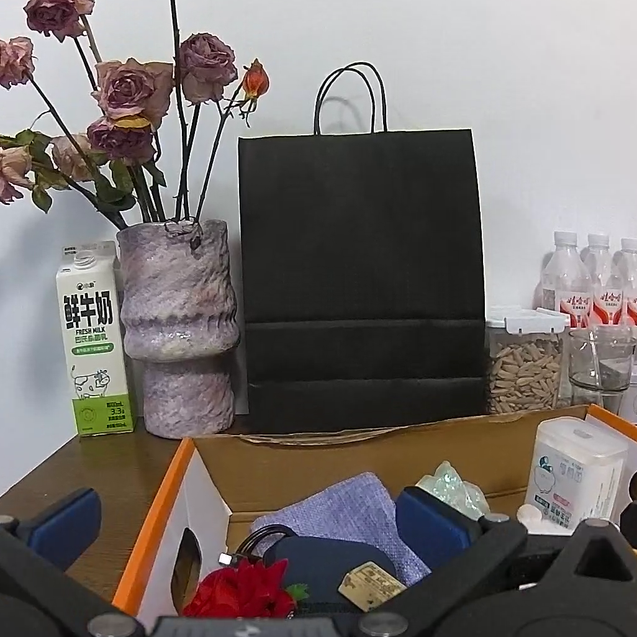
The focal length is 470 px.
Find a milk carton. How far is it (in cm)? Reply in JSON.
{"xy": [85, 279], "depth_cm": 51.1}
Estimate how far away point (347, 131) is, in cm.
51.8
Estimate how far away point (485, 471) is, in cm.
32.5
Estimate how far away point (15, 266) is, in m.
0.626
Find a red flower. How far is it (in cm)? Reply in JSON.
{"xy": [230, 592], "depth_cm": 17.6}
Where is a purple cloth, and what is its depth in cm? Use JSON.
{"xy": [354, 508], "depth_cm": 29.5}
